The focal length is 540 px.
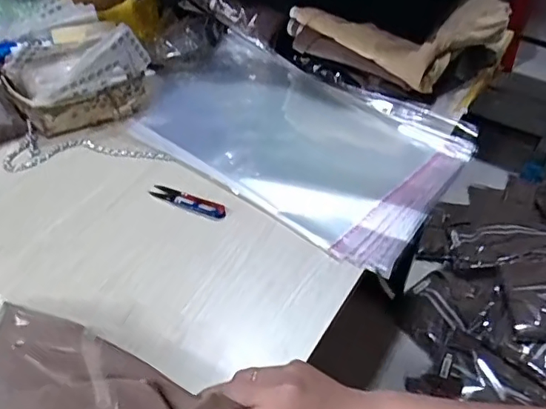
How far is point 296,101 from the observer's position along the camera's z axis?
0.87m

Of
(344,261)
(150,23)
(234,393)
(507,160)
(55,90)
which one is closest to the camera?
(234,393)

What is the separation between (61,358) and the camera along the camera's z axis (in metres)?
0.39

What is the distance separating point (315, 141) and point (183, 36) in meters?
0.28

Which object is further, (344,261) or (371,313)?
(371,313)

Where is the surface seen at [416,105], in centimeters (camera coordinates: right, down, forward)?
(21.2, -14.6, 80.7)

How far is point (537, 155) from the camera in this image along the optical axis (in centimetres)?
193.8

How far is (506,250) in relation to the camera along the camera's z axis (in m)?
1.51

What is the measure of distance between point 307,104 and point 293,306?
1.172 feet

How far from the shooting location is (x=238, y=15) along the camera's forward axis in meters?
0.87

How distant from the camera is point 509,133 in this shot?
1.92 m

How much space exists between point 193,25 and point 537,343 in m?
1.04

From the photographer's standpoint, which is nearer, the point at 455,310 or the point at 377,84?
the point at 377,84

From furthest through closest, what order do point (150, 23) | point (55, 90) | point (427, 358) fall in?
point (427, 358)
point (150, 23)
point (55, 90)

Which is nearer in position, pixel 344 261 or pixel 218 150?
pixel 344 261

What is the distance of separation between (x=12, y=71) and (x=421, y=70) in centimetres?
57.0

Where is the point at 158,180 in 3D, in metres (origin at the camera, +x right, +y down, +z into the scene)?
(-0.149, -0.031, 0.699)

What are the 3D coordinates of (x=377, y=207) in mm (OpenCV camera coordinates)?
(130, 4, 676)

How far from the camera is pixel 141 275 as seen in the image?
2.139ft

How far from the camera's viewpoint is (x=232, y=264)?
0.65 m

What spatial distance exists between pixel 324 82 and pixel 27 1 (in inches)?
18.99

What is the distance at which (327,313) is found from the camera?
63.0cm

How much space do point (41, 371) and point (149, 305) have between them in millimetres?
240
